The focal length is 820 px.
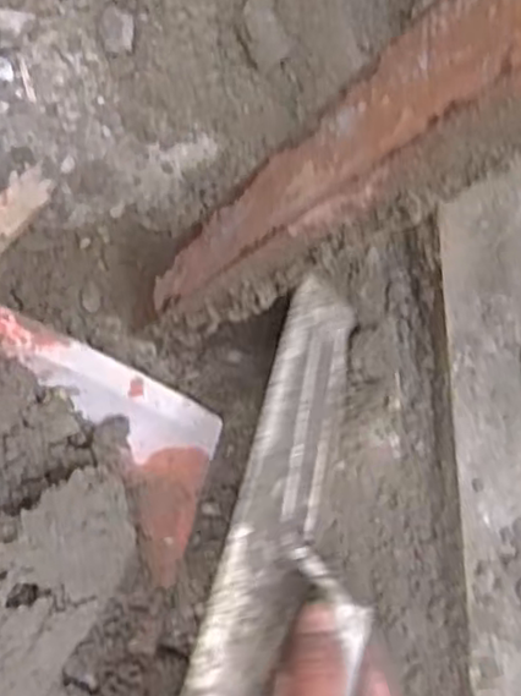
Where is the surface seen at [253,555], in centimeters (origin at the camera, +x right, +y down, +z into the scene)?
(-0.4, 11.2, 45.6)

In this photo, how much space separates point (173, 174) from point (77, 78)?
0.10 meters

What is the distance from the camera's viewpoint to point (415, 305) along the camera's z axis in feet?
1.76

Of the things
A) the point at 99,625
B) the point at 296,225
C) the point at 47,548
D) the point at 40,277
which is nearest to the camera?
the point at 296,225

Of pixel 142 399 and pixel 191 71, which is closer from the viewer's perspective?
pixel 142 399

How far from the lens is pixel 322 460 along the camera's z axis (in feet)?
1.66

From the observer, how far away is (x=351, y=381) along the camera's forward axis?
1.727 feet

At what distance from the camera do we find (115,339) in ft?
1.77

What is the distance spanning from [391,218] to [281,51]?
0.939 feet

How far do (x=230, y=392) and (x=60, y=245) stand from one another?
15.4cm

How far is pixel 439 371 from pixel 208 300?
0.16 m

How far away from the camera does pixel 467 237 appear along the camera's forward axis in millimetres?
522

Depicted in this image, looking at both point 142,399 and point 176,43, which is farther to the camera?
point 176,43

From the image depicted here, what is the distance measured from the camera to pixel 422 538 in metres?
0.52

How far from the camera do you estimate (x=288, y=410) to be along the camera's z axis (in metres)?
0.47

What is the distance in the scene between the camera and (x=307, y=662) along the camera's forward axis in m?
0.41

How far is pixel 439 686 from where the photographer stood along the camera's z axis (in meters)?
0.51

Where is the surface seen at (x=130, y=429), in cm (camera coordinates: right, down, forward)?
(-8.2, 5.1, 51.4)

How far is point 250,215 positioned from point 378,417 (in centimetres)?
19.5

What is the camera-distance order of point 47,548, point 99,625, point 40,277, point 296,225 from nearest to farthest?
point 296,225 < point 47,548 < point 99,625 < point 40,277

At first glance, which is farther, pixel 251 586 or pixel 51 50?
pixel 51 50

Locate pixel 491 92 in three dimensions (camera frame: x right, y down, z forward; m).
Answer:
(0.065, -0.073, 0.231)

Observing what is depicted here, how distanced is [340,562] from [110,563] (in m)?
0.14
